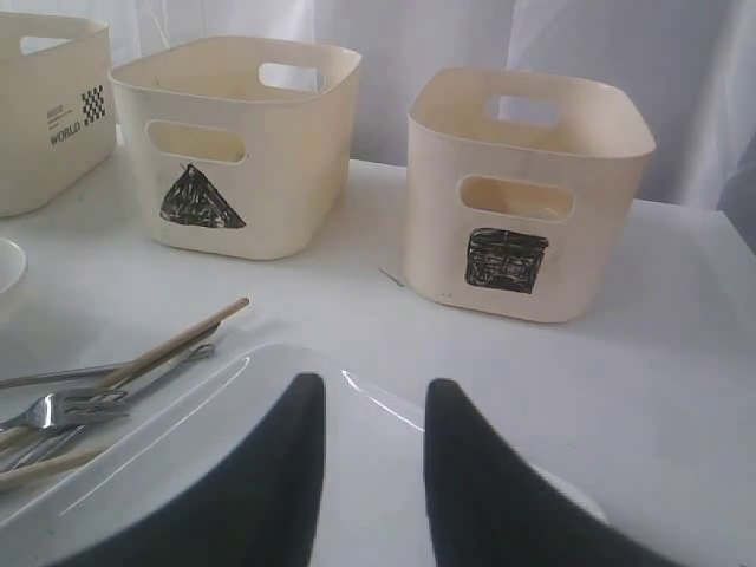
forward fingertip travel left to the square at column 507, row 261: 27.3cm
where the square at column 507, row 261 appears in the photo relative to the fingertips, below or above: above
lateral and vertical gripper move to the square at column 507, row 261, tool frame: right 9.3cm / down 6.7cm
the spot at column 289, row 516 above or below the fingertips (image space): below
